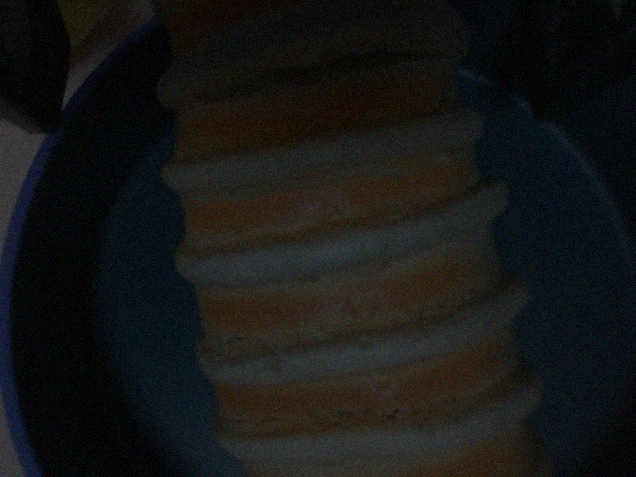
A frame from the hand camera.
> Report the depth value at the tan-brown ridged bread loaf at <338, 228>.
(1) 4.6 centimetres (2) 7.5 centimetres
(2)
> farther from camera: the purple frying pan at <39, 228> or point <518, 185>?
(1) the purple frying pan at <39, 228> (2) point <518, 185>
(2)
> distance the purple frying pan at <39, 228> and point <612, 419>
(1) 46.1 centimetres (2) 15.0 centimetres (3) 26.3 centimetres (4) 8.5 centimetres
(2)
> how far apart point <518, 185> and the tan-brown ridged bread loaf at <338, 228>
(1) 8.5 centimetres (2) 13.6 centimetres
(1)
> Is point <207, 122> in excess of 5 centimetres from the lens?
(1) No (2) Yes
(2)
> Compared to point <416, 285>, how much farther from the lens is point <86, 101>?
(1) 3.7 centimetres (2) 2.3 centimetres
(1)
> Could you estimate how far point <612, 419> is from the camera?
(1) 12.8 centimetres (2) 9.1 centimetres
(1)
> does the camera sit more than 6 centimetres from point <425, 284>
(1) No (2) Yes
(2)
